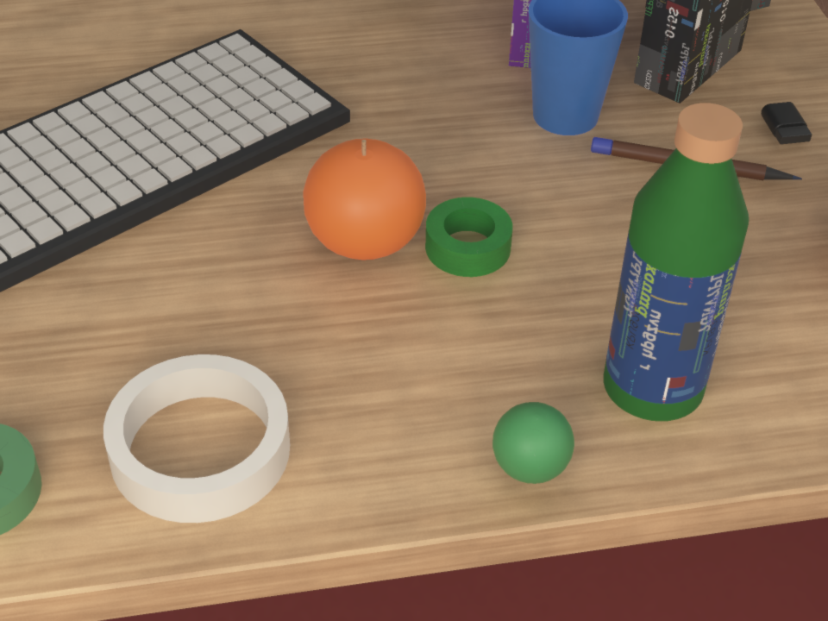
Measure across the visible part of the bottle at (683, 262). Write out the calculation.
Actual span ≈ 5.6 cm
Edges: (625, 248), (735, 275)
Span in pixels = √((735 − 625)² + (275 − 248)²) = 113 px
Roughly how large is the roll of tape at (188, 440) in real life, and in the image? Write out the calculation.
Actual span ≈ 9.4 cm
Edges: (109, 459), (287, 418)
Span in pixels = √((287 − 109)² + (459 − 418)²) = 183 px
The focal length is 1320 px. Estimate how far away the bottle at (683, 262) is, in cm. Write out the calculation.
Distance from the camera = focal length × actual span / span in pixels = 1320 × 5.6 / 113 = 65.4 cm
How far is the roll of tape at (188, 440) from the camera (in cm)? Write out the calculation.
Distance from the camera = focal length × actual span / span in pixels = 1320 × 9.4 / 183 = 67.8 cm
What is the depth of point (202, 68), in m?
0.934
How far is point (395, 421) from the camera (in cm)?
72.7
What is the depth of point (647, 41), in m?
0.930
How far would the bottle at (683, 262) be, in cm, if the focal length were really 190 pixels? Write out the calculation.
Distance from the camera = focal length × actual span / span in pixels = 190 × 5.6 / 113 = 9.4 cm
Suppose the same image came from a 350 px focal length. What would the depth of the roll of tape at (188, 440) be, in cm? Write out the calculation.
Distance from the camera = focal length × actual span / span in pixels = 350 × 9.4 / 183 = 18.0 cm
